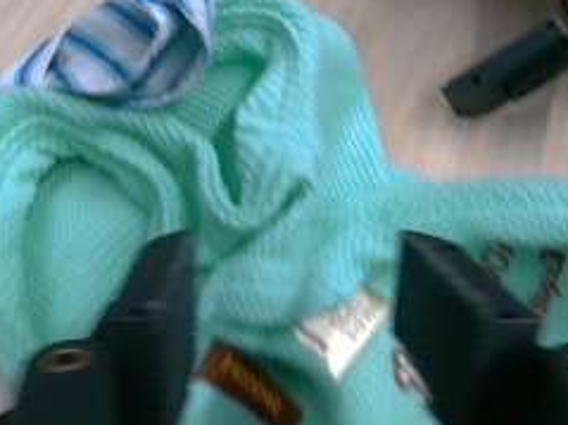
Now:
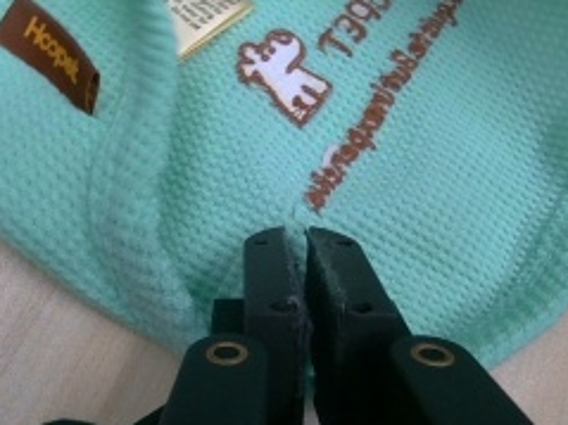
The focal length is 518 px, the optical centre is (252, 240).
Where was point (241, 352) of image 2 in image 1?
on the gripper
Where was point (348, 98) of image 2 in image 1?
hidden
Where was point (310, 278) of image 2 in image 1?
out of view
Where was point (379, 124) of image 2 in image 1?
hidden
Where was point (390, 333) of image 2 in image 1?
on the gripper
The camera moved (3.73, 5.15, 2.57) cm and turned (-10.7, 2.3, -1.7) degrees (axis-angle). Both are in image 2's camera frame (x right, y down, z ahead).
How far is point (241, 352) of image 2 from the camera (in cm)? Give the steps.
Same point in image 1: it moves with the camera, so can't triangulate
Depth ≈ 6.9 cm
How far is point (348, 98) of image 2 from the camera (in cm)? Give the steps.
Same point in image 1: hidden, so can't triangulate
Depth ≈ 11.8 cm
